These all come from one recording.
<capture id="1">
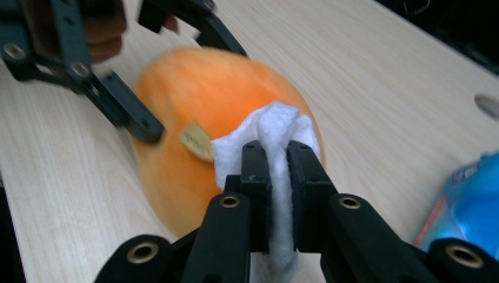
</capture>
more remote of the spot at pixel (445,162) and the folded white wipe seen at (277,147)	the spot at pixel (445,162)
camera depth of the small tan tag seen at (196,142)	10cm
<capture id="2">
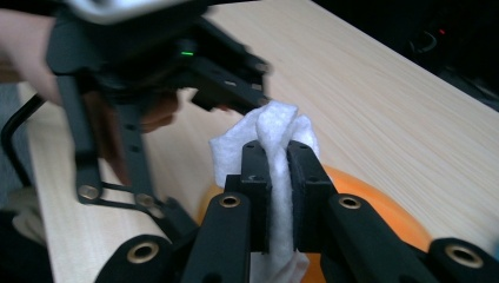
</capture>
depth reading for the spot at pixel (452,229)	25cm
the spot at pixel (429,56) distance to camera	159cm
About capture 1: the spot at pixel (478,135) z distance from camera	30cm
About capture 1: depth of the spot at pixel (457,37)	178cm
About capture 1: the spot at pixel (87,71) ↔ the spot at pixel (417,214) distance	27cm
